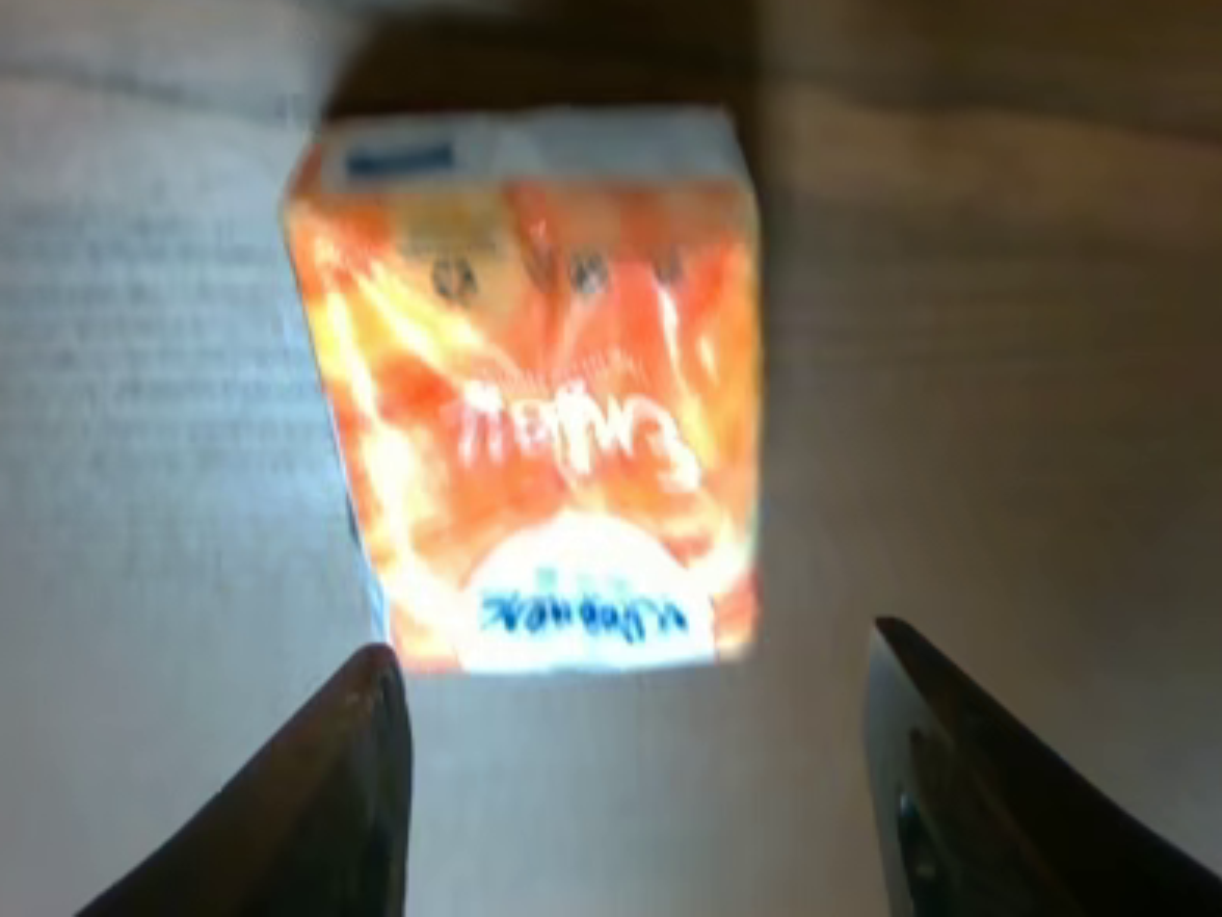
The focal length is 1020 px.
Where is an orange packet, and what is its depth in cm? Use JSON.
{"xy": [519, 244], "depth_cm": 10.7}
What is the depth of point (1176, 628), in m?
0.196
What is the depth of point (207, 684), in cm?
17.5
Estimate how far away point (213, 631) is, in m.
0.169
